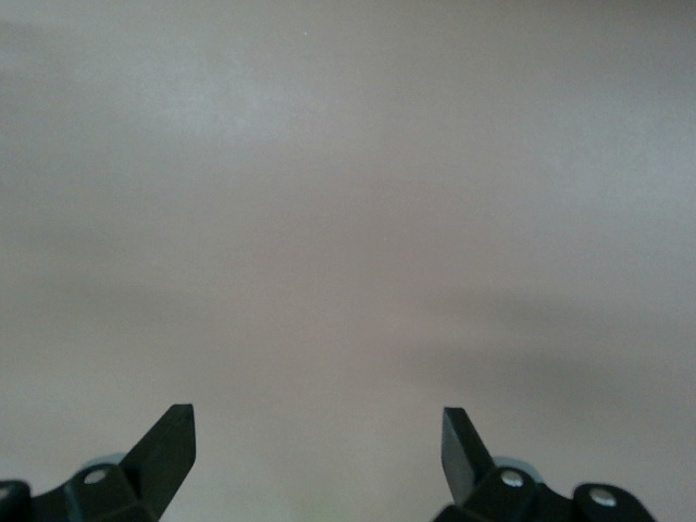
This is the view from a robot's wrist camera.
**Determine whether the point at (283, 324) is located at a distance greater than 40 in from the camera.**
no

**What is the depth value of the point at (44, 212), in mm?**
559 mm

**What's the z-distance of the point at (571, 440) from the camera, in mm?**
564 mm

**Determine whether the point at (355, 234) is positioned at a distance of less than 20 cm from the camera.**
no

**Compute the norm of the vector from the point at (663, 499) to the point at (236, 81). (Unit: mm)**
787 mm

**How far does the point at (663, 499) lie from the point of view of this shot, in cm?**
57 cm

